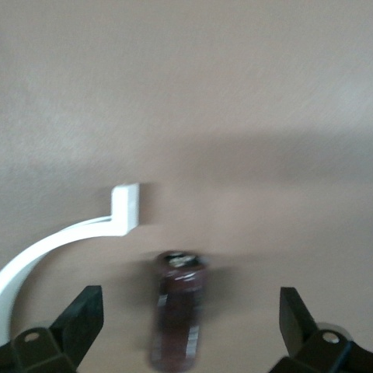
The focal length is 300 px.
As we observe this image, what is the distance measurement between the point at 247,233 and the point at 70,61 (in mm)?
140

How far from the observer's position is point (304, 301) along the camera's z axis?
0.184 metres

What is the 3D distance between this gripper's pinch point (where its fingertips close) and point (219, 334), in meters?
0.043

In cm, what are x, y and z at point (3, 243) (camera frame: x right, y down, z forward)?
(-10.8, 3.4, 18.5)

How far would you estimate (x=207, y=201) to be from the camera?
178 mm

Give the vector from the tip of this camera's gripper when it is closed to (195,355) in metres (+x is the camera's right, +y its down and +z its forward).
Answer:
(0.002, 0.030, 0.002)

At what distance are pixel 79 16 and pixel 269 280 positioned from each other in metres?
0.186

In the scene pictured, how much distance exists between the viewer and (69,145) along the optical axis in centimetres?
17.6

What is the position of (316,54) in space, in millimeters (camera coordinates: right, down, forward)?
(74, -75, 165)

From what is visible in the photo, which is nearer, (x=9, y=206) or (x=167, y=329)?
(x=167, y=329)

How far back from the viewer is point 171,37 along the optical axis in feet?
0.547

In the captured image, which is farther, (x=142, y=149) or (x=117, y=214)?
(x=142, y=149)

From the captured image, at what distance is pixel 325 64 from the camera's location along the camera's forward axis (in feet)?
0.543

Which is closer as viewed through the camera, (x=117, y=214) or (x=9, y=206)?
(x=117, y=214)

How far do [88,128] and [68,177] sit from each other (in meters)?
0.031

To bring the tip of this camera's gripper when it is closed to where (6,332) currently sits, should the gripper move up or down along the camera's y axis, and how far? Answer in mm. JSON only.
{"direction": "down", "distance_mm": 23}

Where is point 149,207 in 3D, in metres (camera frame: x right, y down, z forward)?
(-0.021, 0.013, 0.179)

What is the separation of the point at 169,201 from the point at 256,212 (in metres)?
0.052

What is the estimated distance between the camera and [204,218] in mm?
179

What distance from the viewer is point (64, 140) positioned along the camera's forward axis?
0.176 m

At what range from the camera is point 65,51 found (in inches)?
6.68

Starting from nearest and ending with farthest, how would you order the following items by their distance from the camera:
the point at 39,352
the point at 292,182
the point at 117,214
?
1. the point at 39,352
2. the point at 117,214
3. the point at 292,182

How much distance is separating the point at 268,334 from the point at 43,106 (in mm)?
192

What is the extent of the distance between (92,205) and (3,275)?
5.6 centimetres

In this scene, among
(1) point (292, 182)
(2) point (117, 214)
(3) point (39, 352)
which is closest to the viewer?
(3) point (39, 352)

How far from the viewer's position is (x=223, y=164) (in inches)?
6.87

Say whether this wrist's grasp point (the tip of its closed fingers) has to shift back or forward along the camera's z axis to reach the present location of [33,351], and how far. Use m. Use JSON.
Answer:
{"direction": "back", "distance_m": 0.063}
